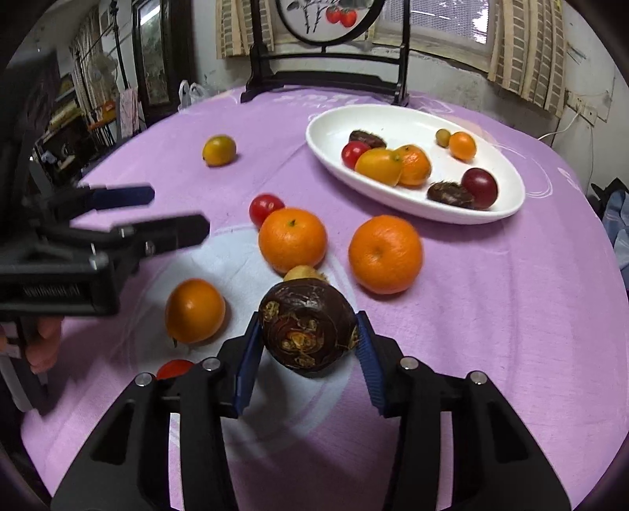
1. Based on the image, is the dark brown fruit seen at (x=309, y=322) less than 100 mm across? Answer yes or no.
yes
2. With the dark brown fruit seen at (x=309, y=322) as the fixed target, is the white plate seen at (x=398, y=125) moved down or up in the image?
down
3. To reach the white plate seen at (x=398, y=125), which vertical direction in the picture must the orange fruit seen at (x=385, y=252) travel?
up
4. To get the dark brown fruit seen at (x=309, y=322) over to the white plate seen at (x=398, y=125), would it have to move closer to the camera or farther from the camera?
farther
